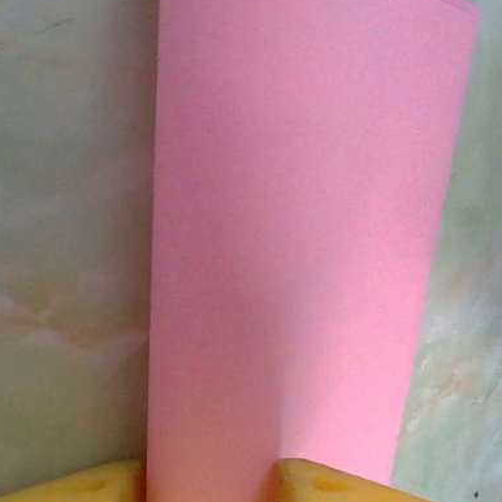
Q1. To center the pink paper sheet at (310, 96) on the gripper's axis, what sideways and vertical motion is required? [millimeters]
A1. 17 millimeters right and 59 millimeters up

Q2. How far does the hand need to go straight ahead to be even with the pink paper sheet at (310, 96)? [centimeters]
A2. 2.6 centimeters

